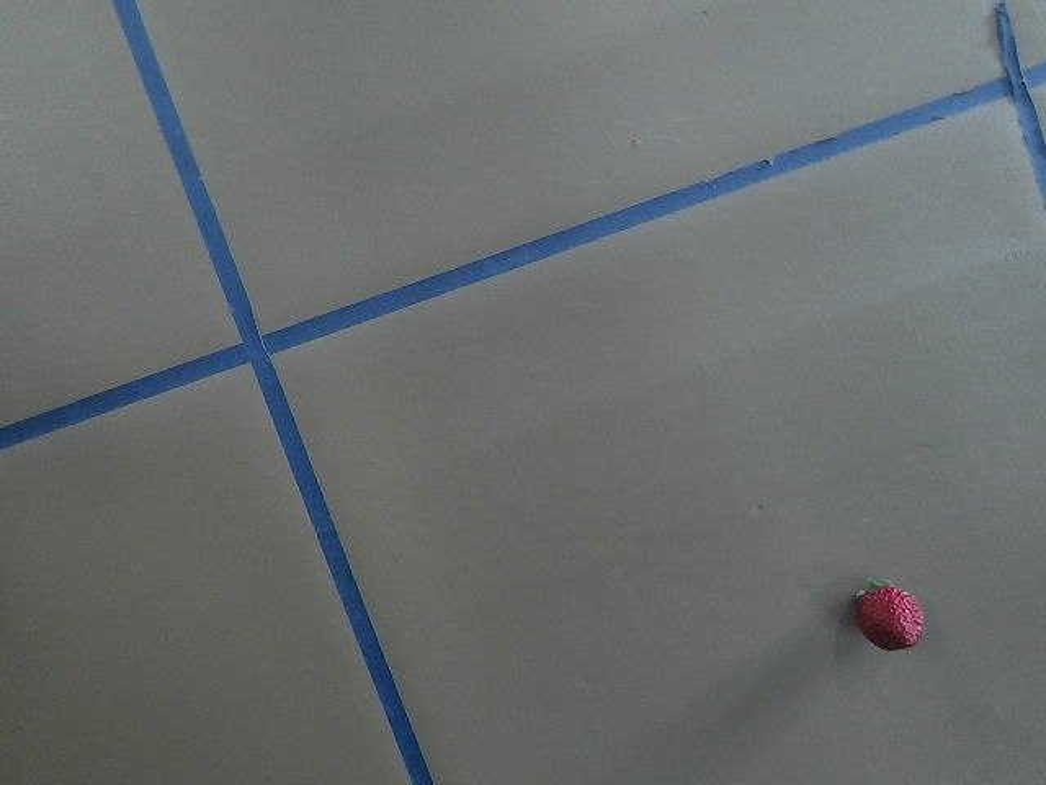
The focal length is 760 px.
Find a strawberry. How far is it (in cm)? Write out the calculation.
Location: (888, 612)
Edge pixels: (873, 643), (902, 590)
Apparent size = sqrt((902 - 873)**2 + (643 - 590)**2) = 60 px
True size ~ 3.0 cm
Depth = focal length * true size / apparent size = 760 * 3.0 / 60 = 38.0 cm
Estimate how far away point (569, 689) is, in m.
0.381
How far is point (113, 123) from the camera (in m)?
0.355
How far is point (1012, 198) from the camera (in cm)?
38.2
